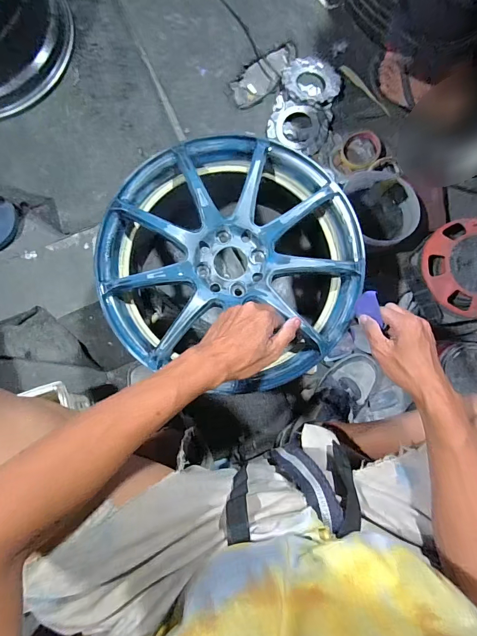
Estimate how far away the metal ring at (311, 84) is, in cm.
81.5
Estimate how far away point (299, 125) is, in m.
0.792
